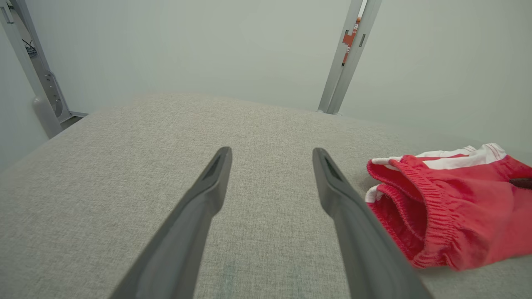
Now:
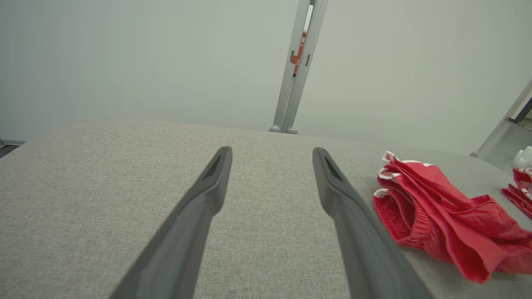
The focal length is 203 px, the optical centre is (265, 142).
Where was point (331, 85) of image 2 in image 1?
[386, 68]
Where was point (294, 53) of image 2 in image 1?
[348, 32]
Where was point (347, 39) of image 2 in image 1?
[409, 17]
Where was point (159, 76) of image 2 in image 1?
[210, 55]
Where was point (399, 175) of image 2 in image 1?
moved
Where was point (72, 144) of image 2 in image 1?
[142, 111]
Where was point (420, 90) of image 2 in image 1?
[487, 78]
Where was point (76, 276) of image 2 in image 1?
[160, 224]
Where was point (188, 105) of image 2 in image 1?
[235, 85]
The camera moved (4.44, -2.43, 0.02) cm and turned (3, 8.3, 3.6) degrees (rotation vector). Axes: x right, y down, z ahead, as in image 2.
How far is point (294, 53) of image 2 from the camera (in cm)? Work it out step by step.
Same point in image 1: (348, 32)
Lens distortion: small
Without the rotation = (348, 32) rotated by (-3, -8.3, -3.6) degrees = (308, 46)
Disparity in x = 308 − 294 = 14 px
Pixels from centre = 308 − 265 = 43 px
Depth = (focal length × move right − pixels from centre × move ahead) ÷ disparity = (203 × 4.44 − 43 × 0.02) ÷ 14 = (901.32 − 0.86) ÷ 14 = 900.46 ÷ 14 = 64.3 cm
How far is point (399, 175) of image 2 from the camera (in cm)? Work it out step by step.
Same point in image 1: it moved, so can't triangulate
Depth by eye ≈ 24.8 cm
